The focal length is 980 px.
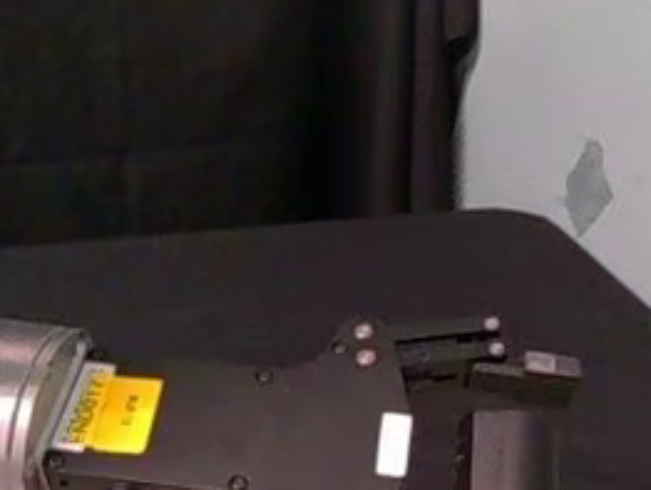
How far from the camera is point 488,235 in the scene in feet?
2.384

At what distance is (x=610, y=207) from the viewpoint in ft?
2.216

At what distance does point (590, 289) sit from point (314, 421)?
1.323ft

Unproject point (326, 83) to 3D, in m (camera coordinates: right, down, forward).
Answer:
(0.004, -0.159, 0.973)

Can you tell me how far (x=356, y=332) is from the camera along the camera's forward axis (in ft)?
0.994

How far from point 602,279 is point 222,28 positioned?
445 mm

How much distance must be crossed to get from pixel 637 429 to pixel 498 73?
427 mm

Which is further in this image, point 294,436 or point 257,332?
point 257,332

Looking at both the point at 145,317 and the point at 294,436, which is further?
the point at 145,317

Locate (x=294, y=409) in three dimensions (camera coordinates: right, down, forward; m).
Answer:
(-0.008, 0.048, 0.287)

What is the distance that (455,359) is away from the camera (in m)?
0.302

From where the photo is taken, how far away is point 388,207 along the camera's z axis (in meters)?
0.941

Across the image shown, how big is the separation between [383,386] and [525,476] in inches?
5.35

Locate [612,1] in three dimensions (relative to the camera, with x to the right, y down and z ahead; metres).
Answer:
(0.194, -0.166, 0.645)

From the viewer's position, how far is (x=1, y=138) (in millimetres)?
895

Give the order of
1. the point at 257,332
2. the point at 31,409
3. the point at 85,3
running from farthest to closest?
the point at 85,3
the point at 257,332
the point at 31,409

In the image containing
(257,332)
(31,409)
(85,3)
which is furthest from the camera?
(85,3)

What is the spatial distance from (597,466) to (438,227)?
0.301m

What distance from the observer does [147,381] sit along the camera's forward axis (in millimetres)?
296

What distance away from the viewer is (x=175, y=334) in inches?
23.39

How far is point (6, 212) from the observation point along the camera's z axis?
0.923 meters

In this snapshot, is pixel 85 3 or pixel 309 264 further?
pixel 85 3

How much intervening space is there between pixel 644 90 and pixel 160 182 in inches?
19.67
